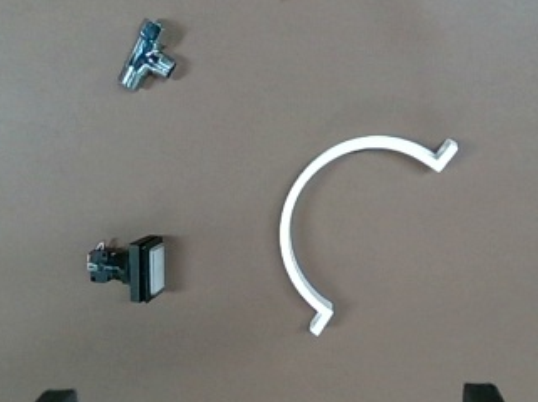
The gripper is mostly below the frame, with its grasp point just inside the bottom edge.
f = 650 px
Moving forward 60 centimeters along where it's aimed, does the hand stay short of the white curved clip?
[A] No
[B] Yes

[A] No

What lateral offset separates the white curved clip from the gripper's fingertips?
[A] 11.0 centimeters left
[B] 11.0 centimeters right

[B] 11.0 centimeters right

